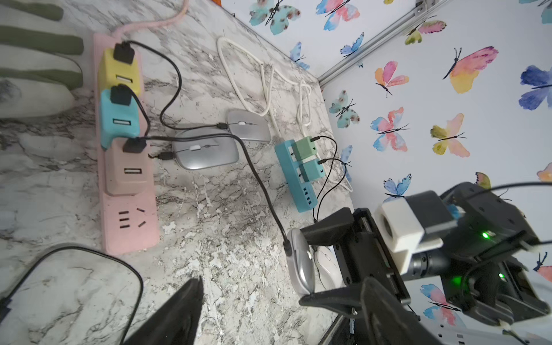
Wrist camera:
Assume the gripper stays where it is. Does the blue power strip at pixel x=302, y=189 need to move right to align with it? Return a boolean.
False

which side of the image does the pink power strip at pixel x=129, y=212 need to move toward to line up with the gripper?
right

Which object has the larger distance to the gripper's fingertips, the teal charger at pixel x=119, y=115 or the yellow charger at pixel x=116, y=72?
yellow charger

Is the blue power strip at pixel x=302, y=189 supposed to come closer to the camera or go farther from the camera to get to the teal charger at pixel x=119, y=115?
closer

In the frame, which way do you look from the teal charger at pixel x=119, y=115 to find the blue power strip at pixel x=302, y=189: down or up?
down

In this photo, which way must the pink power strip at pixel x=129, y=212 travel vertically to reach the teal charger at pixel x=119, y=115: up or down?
up

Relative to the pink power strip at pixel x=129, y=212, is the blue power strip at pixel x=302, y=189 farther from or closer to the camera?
farther

